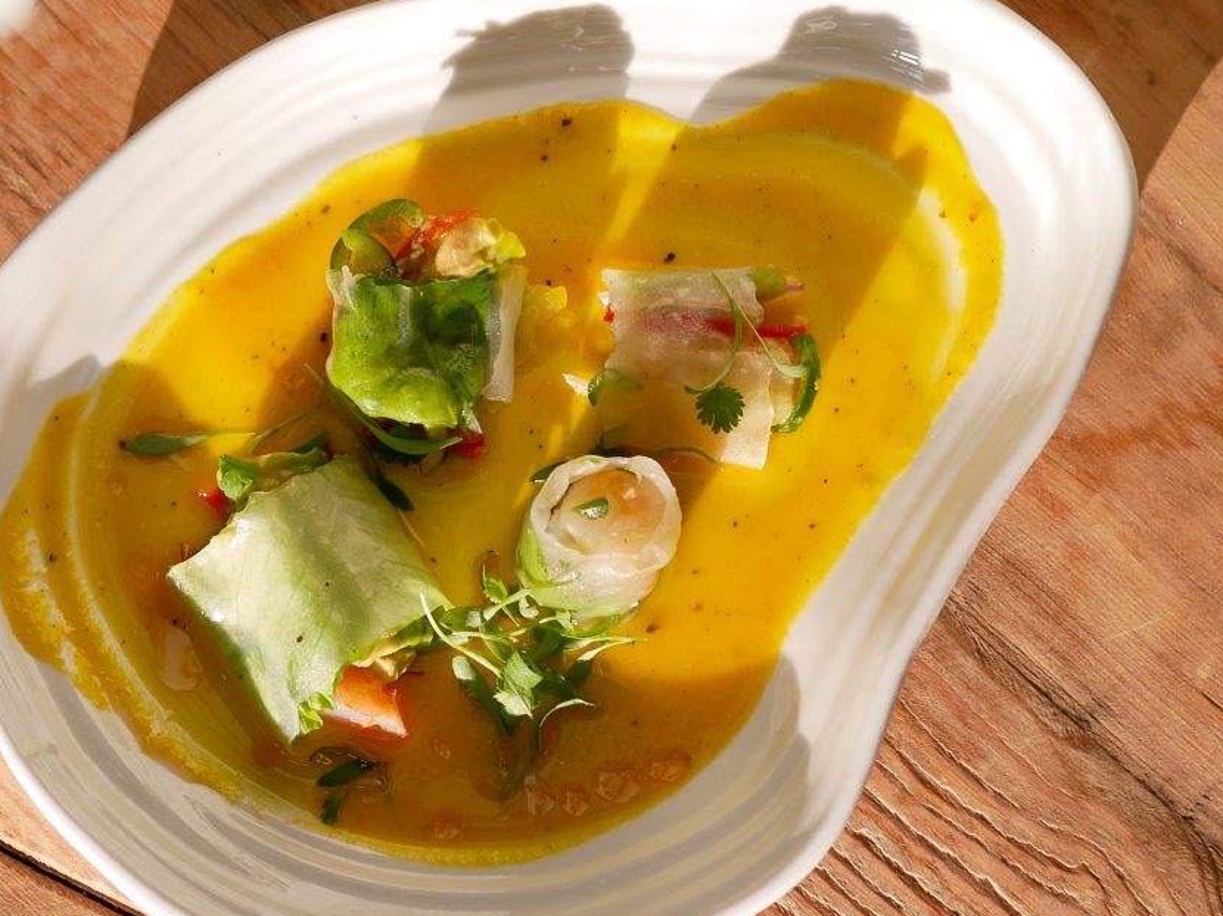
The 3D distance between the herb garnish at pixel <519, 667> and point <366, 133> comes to 0.12 m.
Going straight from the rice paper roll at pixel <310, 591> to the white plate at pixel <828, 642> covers 0.12 m.
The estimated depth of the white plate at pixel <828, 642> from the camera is 0.42 m.
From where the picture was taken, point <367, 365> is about 0.41 m away.
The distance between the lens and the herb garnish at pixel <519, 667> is 0.41 m.
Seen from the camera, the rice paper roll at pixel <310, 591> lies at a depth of 0.41 m.
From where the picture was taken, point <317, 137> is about 0.42 m away.
